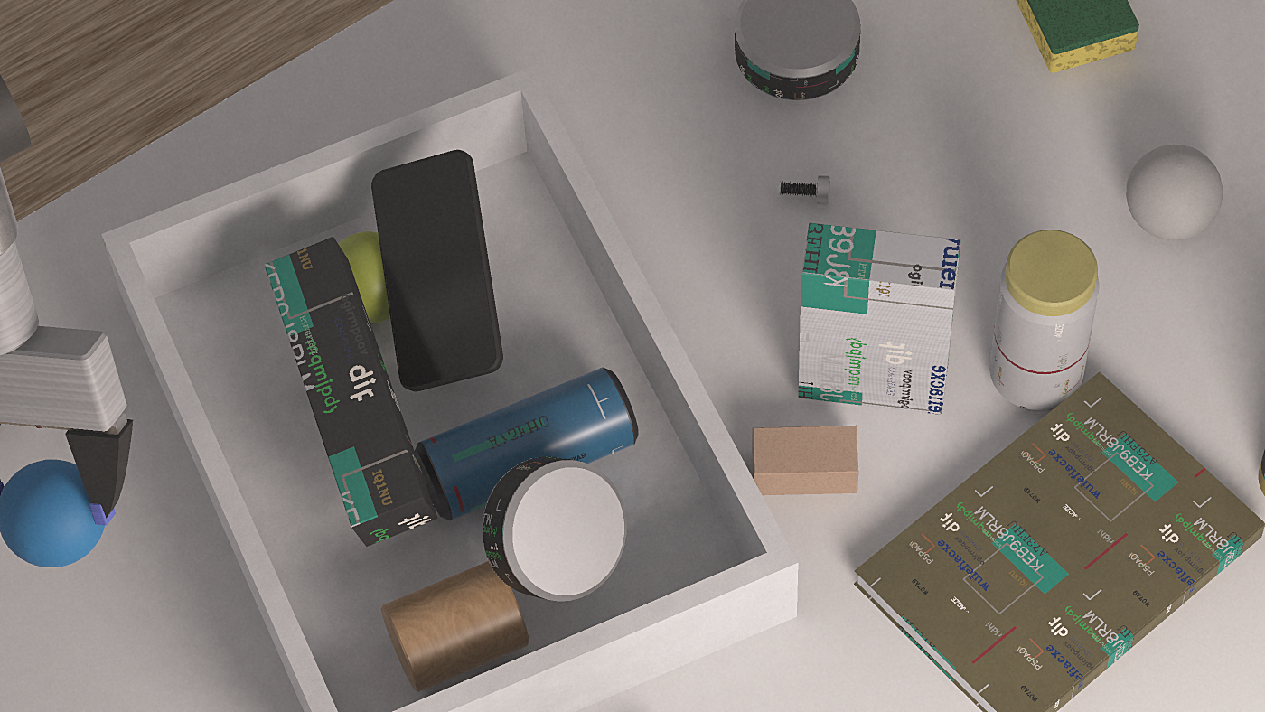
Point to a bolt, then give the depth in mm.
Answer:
[810,189], 2161 mm

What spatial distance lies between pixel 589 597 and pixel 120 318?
373 mm

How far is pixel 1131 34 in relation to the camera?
7.233 feet

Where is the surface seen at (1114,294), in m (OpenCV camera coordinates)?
(0.314, -0.040, 2.128)

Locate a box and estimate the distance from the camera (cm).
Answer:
(350, 392), 201.0 cm

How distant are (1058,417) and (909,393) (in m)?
0.10

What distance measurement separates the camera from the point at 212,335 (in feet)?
6.99

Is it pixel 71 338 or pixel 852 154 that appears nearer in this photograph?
pixel 71 338

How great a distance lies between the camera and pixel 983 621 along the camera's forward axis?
199.3cm

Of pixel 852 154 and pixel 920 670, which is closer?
pixel 920 670

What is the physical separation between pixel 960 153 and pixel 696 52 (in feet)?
0.64

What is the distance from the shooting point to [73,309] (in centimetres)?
214.7

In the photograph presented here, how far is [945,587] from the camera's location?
6.579 feet

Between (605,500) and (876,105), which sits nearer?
(605,500)

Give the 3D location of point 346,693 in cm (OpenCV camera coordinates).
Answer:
(-17.5, 20.6, 200.0)

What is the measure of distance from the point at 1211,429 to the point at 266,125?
0.66 meters

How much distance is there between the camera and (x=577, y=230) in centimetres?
213.3

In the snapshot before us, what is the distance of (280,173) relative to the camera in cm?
210.5

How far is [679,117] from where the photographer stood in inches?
86.92
